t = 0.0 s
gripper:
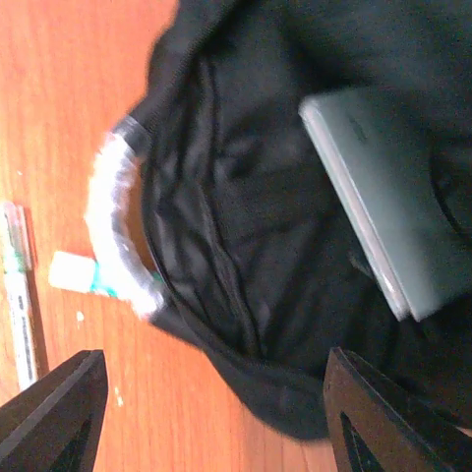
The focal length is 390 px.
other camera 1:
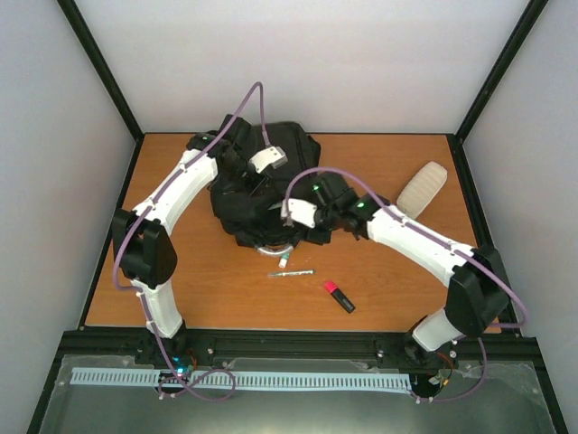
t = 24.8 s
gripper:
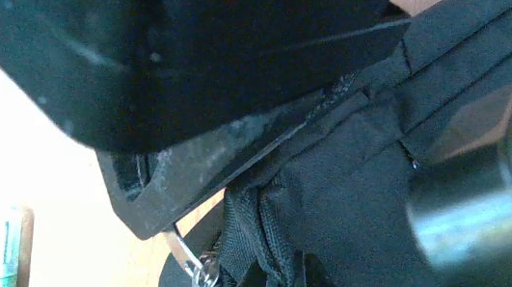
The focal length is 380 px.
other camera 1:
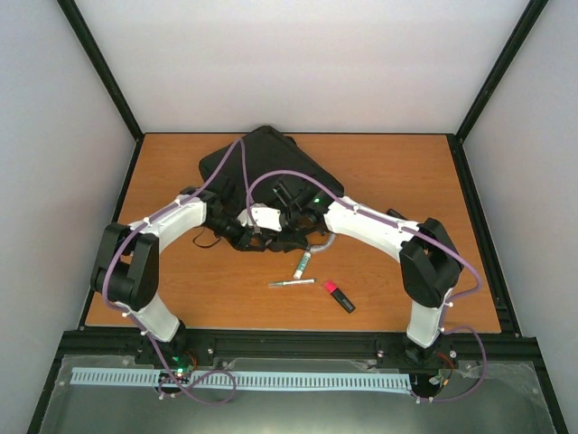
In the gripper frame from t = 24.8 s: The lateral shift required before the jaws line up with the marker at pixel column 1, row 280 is 0.129 m to the left.
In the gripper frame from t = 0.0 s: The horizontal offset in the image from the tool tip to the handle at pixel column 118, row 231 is 0.054 m to the left.
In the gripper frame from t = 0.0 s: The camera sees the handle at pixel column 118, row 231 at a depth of 0.209 m.
